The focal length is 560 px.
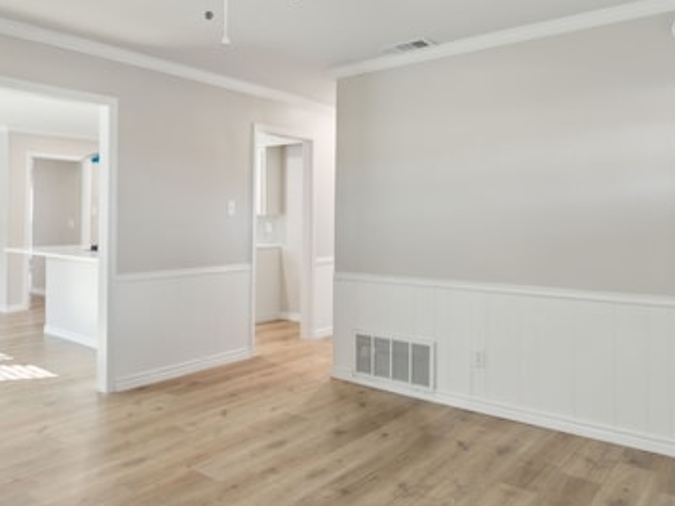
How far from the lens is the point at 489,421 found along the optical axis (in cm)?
398

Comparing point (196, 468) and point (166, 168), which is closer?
point (196, 468)

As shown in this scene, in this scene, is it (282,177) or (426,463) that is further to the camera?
(282,177)

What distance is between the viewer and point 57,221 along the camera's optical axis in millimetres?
9276

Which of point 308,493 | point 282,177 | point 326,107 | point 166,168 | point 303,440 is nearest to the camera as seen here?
point 308,493

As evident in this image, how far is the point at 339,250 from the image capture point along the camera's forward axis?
15.6 feet

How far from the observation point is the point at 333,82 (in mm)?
5060

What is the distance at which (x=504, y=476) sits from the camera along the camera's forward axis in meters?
3.15

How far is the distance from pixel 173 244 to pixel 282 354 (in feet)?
5.45

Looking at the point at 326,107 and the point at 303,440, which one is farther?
the point at 326,107

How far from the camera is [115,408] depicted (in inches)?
148

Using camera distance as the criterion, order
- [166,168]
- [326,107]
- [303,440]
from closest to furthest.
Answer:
[303,440], [166,168], [326,107]

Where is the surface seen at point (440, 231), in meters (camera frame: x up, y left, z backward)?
(0.17, -0.73, -4.28)

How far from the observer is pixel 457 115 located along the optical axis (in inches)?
164

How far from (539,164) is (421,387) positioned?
181cm

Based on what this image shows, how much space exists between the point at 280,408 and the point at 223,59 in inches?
106

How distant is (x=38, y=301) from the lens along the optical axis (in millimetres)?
8133

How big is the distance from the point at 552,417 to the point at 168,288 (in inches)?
115

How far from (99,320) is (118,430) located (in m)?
1.02

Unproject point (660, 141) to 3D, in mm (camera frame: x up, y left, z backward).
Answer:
(656, -1830, -3492)

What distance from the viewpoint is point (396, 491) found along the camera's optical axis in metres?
2.88

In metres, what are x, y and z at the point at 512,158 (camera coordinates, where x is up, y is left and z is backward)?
(0.65, -1.16, -3.98)

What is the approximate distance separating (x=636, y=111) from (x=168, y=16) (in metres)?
2.89
